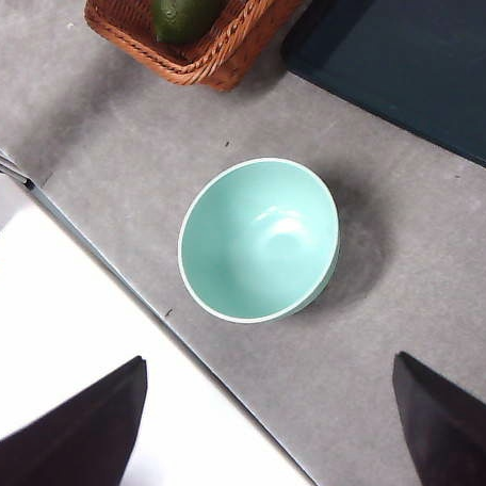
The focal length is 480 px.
Q: what sideways move puts the gripper in line with the teal bowl located at (258, 240) in metres? Roughly is fine.
A: Left: 0.01 meters.
Q: How much reach is still needed along the approach axis to get level with the teal bowl located at (258, 240) in metres? Roughly is fine.
A: 0.26 meters.
